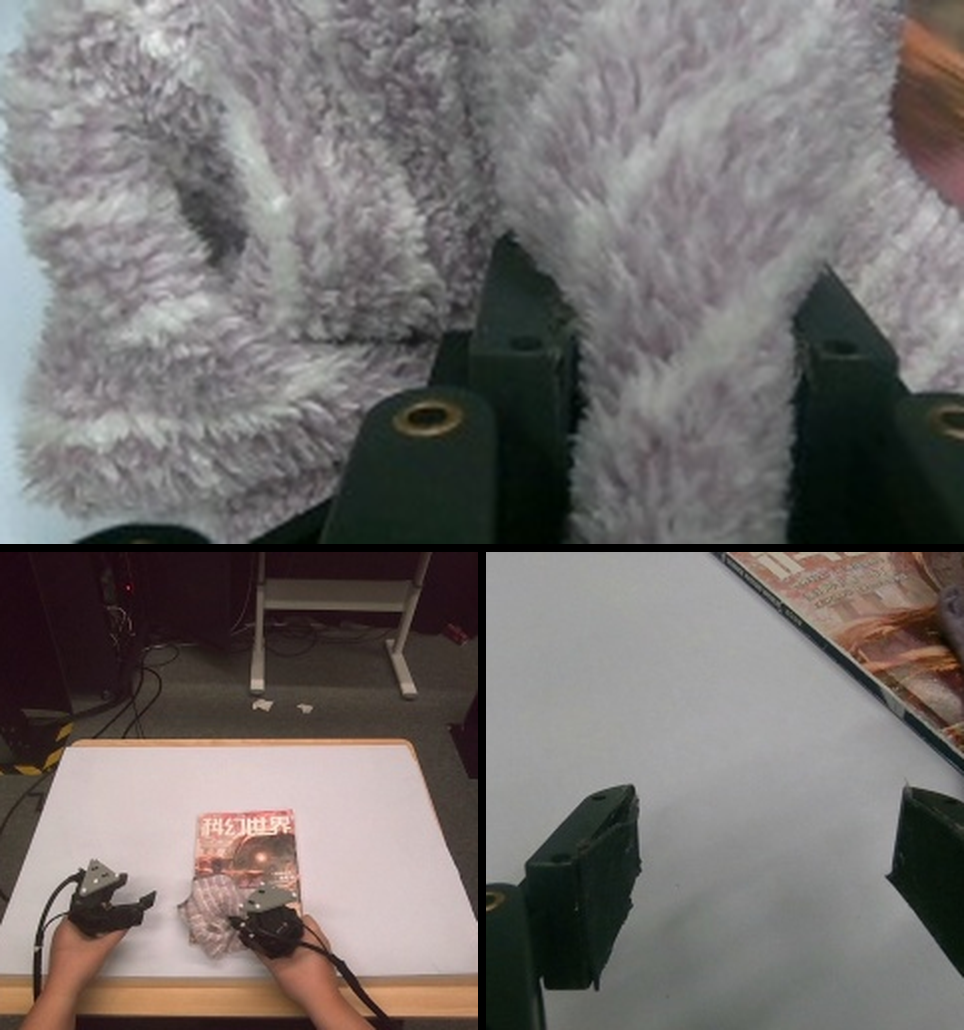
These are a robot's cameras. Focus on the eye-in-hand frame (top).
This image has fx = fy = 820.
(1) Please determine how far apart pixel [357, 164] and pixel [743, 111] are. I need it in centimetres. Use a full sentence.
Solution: The distance of pixel [357, 164] from pixel [743, 111] is about 4.6 cm.
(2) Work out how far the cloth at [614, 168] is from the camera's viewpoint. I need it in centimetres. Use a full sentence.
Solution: The camera is separated from the cloth at [614, 168] by 7.9 cm.
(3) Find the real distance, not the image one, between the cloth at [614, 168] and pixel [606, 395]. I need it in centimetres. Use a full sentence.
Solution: In the real scene, the cloth at [614, 168] and pixel [606, 395] are separated by 2.2 cm, point to point.
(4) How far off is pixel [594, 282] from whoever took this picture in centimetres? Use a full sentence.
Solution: The range from the camera to pixel [594, 282] is 7.9 cm.
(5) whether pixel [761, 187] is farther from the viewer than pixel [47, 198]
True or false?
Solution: False.
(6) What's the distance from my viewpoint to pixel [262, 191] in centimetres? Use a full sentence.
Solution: The distance from the camera to pixel [262, 191] is 10.0 cm.
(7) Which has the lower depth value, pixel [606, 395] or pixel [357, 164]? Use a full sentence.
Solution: Between pixel [357, 164] and pixel [606, 395], the nearer to the camera turns out to be pixel [606, 395].
